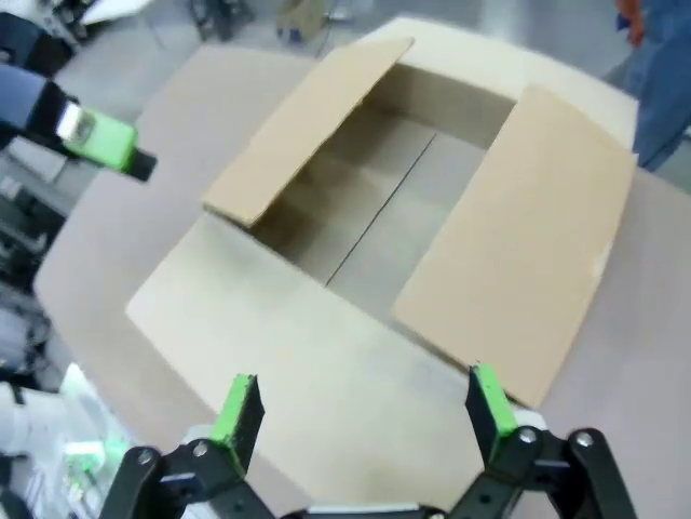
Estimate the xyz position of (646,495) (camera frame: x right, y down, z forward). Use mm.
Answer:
(292, 221, 250)

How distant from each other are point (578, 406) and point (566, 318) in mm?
132

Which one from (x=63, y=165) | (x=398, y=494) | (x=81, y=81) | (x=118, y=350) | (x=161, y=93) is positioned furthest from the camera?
(x=81, y=81)

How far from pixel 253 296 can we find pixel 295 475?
0.147 metres

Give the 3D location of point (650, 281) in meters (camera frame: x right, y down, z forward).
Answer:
(0.322, 0.014, 0.325)

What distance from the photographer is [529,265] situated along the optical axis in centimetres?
25.3

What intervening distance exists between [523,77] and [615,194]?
171 millimetres

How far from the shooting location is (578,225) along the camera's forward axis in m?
0.257

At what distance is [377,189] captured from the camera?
0.445 metres

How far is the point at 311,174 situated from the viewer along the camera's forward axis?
1.558 ft

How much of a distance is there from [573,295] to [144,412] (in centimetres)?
47.9

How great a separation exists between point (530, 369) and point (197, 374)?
257 mm

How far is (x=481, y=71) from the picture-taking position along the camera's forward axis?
36.3 cm

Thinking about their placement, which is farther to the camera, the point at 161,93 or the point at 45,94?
the point at 161,93

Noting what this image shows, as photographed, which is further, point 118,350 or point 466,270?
point 118,350

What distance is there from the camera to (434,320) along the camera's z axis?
24.6 cm

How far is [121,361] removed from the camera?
456 mm

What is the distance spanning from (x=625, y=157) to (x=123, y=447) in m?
0.796

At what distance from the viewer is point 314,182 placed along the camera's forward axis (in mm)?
470

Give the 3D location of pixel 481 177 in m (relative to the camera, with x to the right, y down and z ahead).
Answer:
(0.098, -0.066, 0.268)

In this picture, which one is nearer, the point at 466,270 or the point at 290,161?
the point at 466,270

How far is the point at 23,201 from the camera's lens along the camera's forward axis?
1.737 m

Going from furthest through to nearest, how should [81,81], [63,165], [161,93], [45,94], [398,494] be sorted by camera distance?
[81,81] > [63,165] > [161,93] > [398,494] > [45,94]
